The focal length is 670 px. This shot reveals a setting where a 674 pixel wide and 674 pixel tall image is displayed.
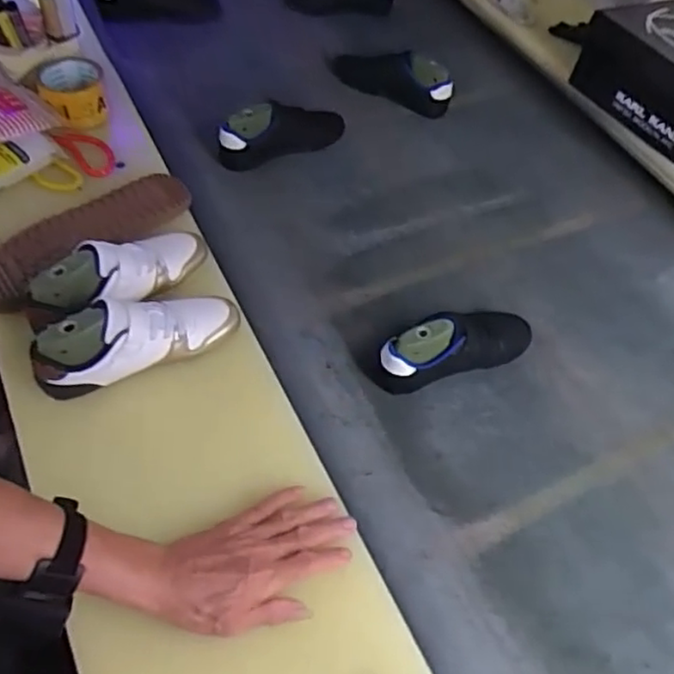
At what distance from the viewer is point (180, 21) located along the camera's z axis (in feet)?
3.817

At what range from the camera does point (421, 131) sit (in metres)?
1.147

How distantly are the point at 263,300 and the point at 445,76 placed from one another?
0.555 metres

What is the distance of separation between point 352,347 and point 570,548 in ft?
1.105

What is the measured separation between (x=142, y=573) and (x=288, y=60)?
94.9 centimetres

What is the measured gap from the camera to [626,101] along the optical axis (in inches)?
44.52

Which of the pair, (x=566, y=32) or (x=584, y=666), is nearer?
(x=584, y=666)

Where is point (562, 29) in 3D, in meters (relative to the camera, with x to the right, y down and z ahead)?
(0.437, -0.595, 1.295)

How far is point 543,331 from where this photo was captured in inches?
35.17

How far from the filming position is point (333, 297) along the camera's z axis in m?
0.883

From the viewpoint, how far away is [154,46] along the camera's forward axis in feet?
3.758

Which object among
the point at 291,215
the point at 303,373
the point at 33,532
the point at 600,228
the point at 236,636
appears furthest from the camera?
the point at 600,228

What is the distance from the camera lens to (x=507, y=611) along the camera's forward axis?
0.677 meters

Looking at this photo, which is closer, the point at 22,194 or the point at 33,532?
the point at 33,532

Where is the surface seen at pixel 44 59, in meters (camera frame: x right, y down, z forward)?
(-0.396, -0.375, 0.905)

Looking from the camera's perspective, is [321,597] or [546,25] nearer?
[321,597]

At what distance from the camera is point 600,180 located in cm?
113.8

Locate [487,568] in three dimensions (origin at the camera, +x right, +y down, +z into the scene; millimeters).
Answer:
(158, 243, 701)

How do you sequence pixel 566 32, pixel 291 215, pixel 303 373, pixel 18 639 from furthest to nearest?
pixel 566 32, pixel 291 215, pixel 303 373, pixel 18 639

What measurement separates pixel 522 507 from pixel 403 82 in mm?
760

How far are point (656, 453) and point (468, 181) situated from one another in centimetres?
51.4

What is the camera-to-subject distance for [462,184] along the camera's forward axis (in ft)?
3.545

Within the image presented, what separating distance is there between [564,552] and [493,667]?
5.97 inches
